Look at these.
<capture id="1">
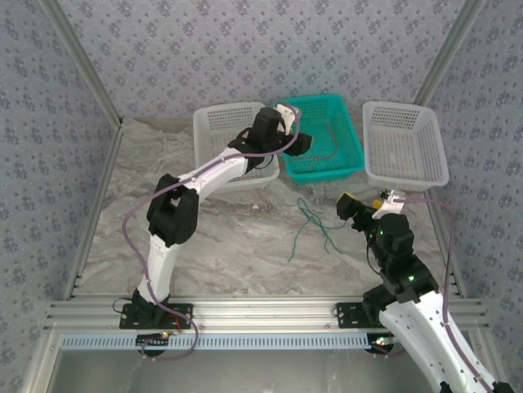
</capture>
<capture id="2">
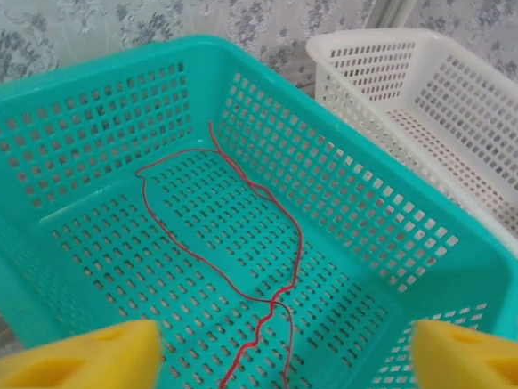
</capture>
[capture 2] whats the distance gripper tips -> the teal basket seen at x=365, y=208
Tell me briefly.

roughly 0.232 m

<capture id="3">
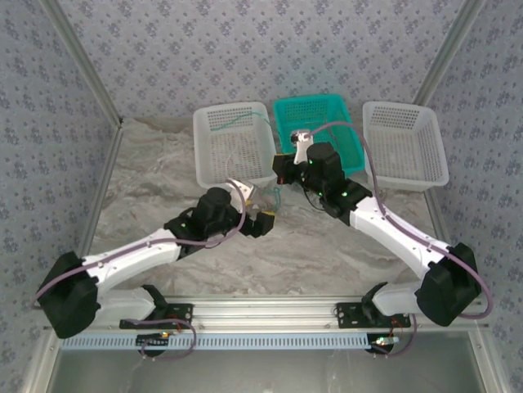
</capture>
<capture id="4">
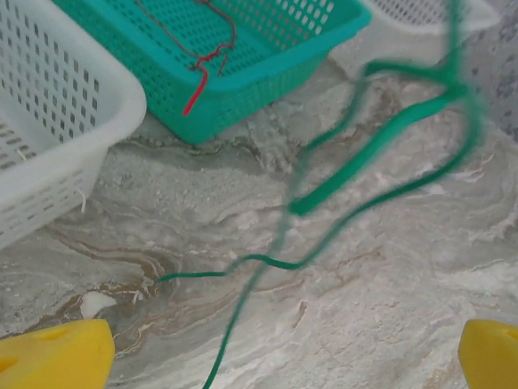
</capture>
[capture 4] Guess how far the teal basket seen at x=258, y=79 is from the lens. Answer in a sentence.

The depth is 0.258 m.

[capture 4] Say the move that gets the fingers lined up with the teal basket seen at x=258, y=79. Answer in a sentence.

That's 0.020 m to the left and 0.047 m up.

